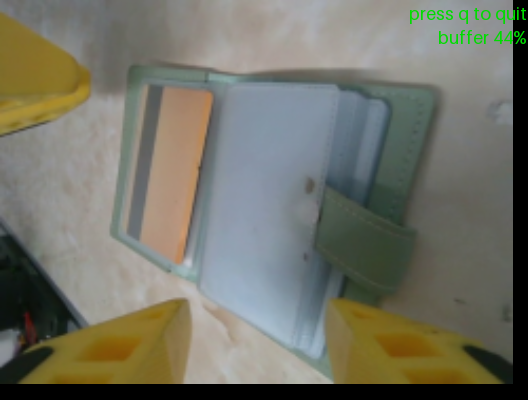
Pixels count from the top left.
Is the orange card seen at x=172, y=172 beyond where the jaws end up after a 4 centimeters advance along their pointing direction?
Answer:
Yep.
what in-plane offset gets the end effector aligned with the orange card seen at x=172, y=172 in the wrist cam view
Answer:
Left 4.3 centimeters, then up 1.3 centimeters.
